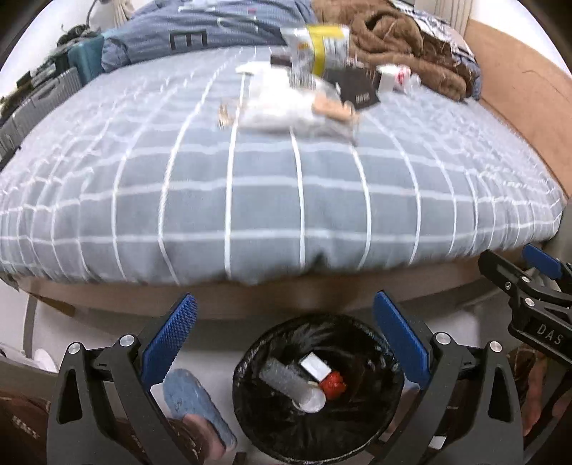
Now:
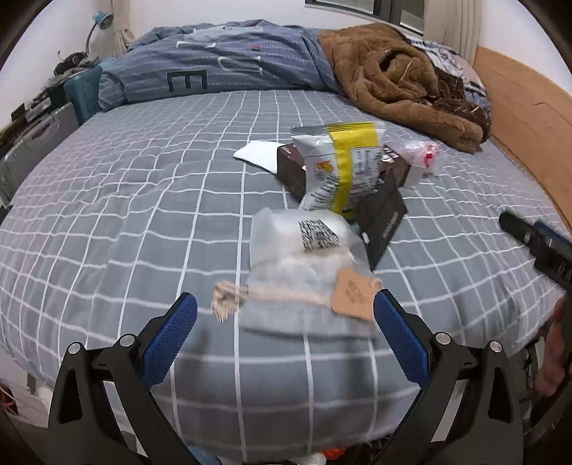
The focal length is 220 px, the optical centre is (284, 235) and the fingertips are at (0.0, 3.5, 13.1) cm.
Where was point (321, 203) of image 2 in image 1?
[304, 71]
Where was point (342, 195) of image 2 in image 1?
[318, 66]
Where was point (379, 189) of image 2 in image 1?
[350, 71]
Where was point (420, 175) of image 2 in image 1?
[392, 84]
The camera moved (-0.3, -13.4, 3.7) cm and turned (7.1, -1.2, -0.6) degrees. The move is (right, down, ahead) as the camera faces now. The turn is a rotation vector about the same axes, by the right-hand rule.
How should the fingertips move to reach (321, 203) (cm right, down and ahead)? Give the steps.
Same point in image 1: (304, 71)
Lens distortion: too large to triangulate
Estimated depth: about 18.6 cm
Right of the camera = (x - centre x) * depth / focal length = (321 - 284) * 18.6 / 220 = 3.1 cm
Down from the camera = (y - centre y) * depth / focal length = (203 - 235) * 18.6 / 220 = -2.7 cm
Offset = (right, down, depth) - fingertips = (3.1, -2.7, 18.6) - (0.0, 3.5, 13.1) = (3.1, -6.2, 5.5) cm
Is that point where the fingertips would close? no
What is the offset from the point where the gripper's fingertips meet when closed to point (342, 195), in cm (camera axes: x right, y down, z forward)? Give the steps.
Same point in image 1: (318, 66)
Lens distortion: too large to triangulate
Estimated depth: about 18.0 cm
Right of the camera: about 5.0 cm
Down from the camera: about -3.3 cm
Offset = (right, down, depth) - fingertips = (5.0, -3.3, 18.0) - (0.0, 3.5, 13.1) = (5.0, -6.8, 4.9) cm
Is that point where the fingertips would close? no
